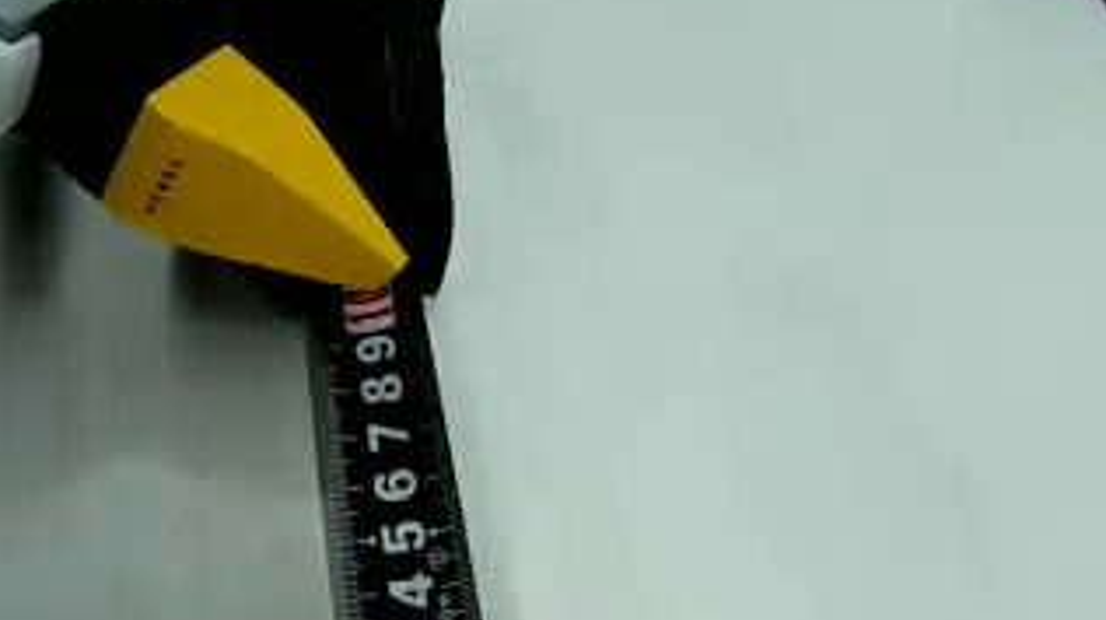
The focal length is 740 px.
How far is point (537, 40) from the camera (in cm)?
19.8
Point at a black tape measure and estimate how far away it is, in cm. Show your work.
Pixel: (407, 593)
Edge pixels: (335, 572), (466, 549)
Size in the image = √((466 - 335)² + (572 - 549)²) = 133 px
Physical size ≈ 2.2 cm
Distance = focal length · physical size / size in the image = 740 · 2.2 / 133 = 12.2 cm
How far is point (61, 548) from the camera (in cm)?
14.5
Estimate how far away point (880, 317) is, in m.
0.160
